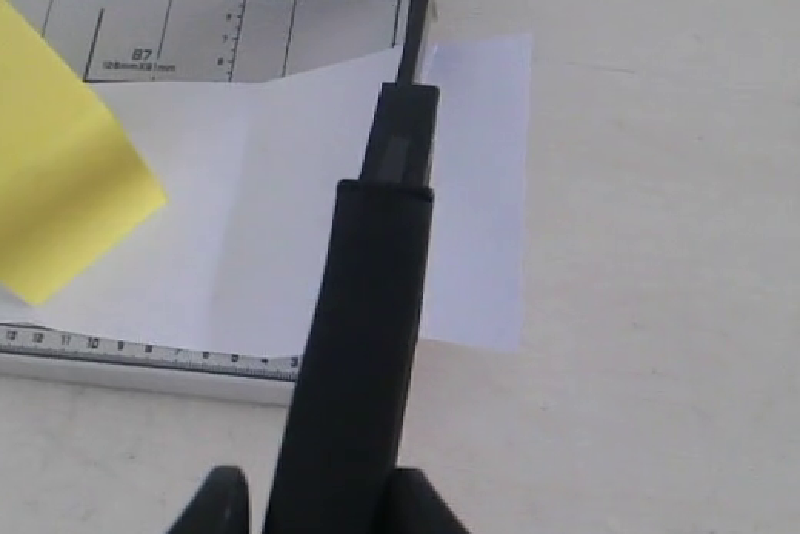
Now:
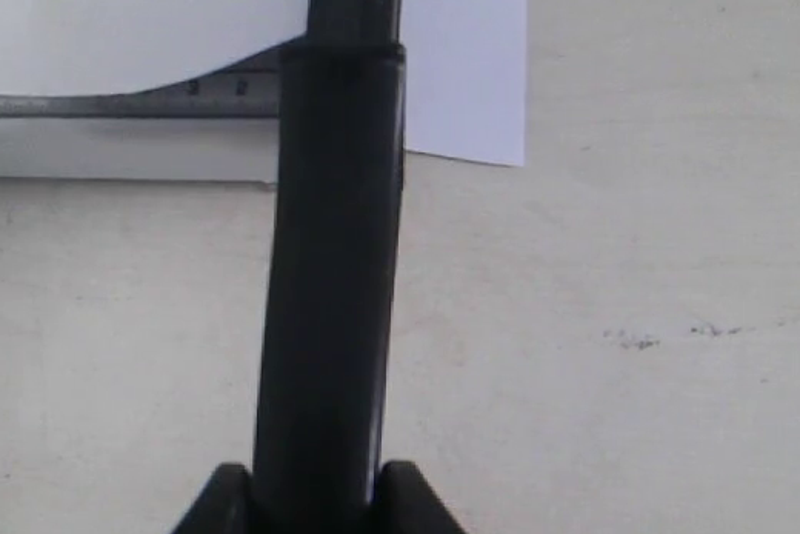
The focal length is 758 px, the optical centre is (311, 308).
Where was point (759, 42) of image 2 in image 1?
[656, 350]
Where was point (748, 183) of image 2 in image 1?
[647, 444]
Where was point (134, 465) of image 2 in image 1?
out of view
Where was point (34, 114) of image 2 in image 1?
[193, 369]
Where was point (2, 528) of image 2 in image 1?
out of view
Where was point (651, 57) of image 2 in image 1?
[586, 353]
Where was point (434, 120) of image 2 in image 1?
[443, 379]
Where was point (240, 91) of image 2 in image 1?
hidden
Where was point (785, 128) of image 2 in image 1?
[671, 410]
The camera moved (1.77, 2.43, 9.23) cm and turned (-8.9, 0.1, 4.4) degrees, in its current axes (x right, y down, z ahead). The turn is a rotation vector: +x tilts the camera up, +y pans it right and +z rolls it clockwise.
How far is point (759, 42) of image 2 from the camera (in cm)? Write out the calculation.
In image 1: (656, 350)
Lens distortion: small
With the camera's turn undone = (656, 350) rotated by (8.9, -0.1, -4.4) degrees = (654, 205)
Parallax in y = 205 − 42 = 163 px
Pixels from centre = 205 − 308 = -103 px
Depth = (focal length × move down − pixels from centre × move ahead) / parallax = (758 × 2.43 − (-103) × 9.23) / 163 = (1841.94 − (-950.69)) / 163 = 2792.63 / 163 = 17.1 cm
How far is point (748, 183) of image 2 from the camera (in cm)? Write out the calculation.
In image 1: (647, 444)
Lens distortion: small
With the camera's turn undone = (647, 444) rotated by (8.9, -0.1, -4.4) degrees = (646, 299)
Parallax in y = 299 − 183 = 116 px
Pixels from centre = 299 − 308 = -9 px
Depth = (focal length × move down − pixels from centre × move ahead) / parallax = (758 × 2.43 − (-9) × 9.23) / 116 = (1841.94 − (-83.07)) / 116 = 1925.01 / 116 = 16.6 cm
